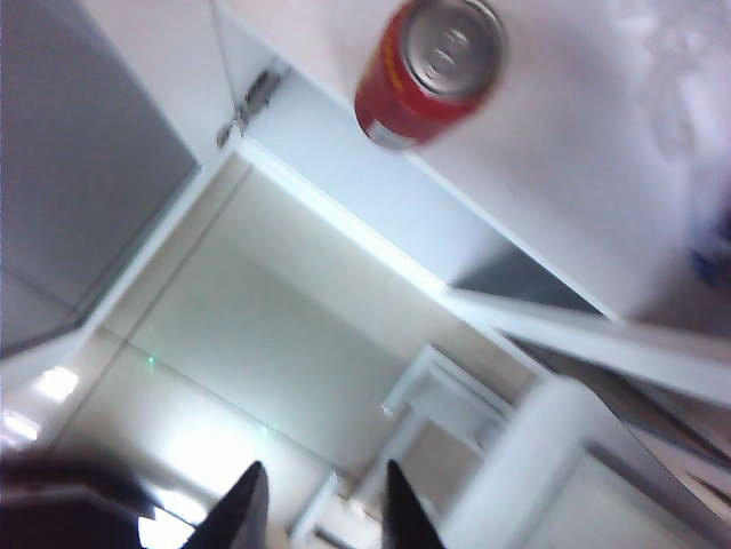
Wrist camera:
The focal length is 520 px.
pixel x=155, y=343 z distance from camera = 76.3 cm
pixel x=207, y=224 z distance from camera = 77.3 cm
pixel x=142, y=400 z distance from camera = 74.7 cm
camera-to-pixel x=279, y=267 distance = 80.0 cm
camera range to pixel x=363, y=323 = 82.6 cm
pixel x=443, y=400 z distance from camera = 84.3 cm
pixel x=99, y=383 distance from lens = 73.8 cm
